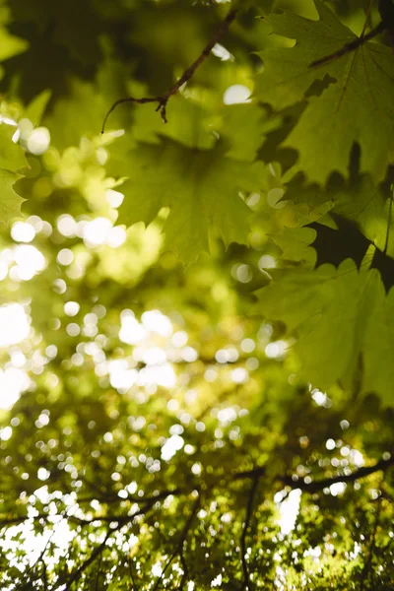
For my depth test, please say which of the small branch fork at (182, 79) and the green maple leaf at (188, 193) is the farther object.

green maple leaf

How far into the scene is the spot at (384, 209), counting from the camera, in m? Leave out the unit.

0.463

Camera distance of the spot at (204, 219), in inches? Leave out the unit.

21.9

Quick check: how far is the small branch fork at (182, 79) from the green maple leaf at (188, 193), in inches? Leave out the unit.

4.6

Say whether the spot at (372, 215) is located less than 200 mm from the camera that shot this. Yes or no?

No

